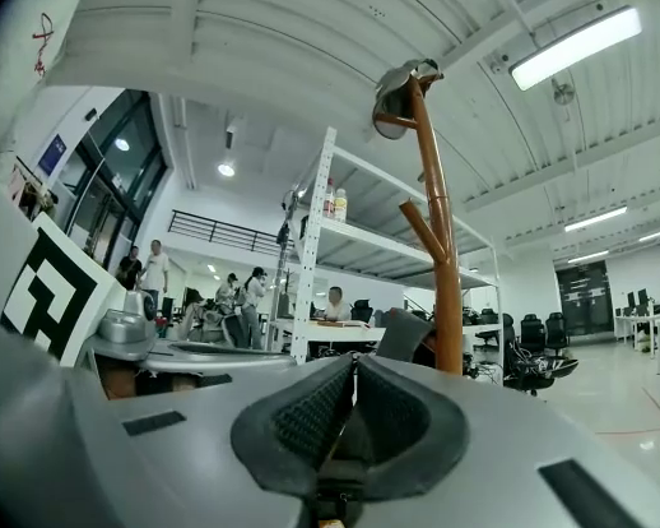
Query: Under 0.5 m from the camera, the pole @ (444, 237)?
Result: yep
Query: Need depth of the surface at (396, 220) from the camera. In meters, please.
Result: Around 1.45 m.
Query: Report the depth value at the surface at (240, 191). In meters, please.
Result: 5.97 m from the camera.
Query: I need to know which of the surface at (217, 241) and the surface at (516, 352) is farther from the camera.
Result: The surface at (217, 241) lies farther out.
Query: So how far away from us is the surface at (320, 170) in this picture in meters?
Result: Roughly 0.80 m.
